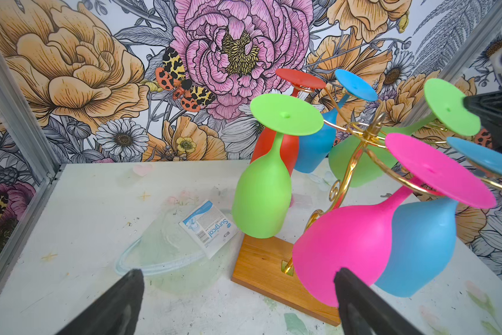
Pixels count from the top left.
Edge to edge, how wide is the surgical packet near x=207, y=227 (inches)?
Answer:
4.3 inches
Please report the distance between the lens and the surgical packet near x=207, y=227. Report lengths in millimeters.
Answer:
469 millimeters
